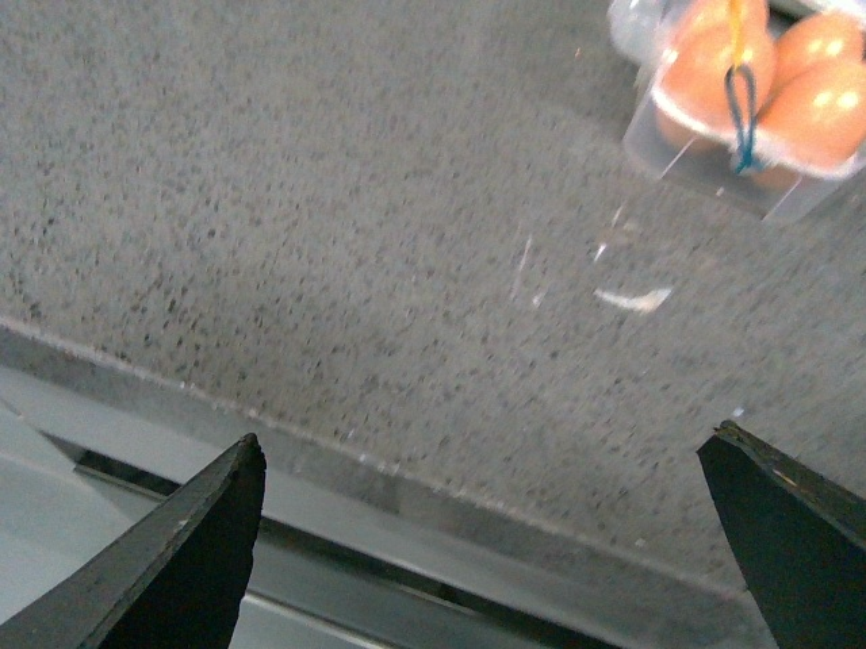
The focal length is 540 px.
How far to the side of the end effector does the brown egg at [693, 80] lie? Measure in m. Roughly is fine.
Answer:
It comes to 0.10 m to the right.
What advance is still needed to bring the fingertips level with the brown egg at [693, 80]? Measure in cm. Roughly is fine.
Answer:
The brown egg at [693, 80]: 17 cm.
